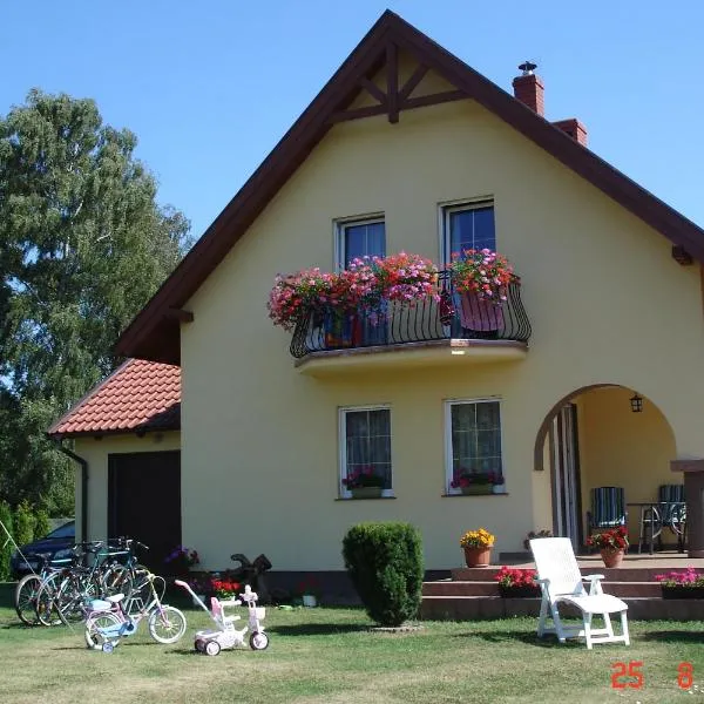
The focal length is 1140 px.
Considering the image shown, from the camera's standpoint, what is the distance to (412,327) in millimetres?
16203

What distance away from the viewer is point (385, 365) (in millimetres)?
16062

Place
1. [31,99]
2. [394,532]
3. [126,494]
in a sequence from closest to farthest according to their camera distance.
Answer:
[394,532], [126,494], [31,99]

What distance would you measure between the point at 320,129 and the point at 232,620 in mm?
8456

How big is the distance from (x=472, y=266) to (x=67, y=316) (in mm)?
20256

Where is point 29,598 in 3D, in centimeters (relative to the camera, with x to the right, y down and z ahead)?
(-395, 303, 1402)

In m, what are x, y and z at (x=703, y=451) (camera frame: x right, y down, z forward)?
(4.47, 1.26, 14.51)

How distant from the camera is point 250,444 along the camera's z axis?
17.6 m

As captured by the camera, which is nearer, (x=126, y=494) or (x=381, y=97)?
(x=381, y=97)

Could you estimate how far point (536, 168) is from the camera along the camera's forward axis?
16.0 metres

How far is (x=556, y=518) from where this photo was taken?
53.6 feet

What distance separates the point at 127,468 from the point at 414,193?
290 inches

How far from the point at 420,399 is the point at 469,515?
1.81 metres

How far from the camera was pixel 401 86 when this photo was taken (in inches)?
674

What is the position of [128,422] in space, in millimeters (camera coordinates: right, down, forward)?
(-3849, 1222, 19656)

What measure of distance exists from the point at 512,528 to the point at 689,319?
3677 millimetres

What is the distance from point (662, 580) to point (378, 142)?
25.7ft

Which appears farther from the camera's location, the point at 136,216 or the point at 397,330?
the point at 136,216

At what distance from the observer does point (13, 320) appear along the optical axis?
33125 mm

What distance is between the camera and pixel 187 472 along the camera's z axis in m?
18.0

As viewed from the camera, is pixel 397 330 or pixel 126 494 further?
pixel 126 494

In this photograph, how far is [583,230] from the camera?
613 inches

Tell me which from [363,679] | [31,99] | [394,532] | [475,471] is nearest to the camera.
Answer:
[363,679]
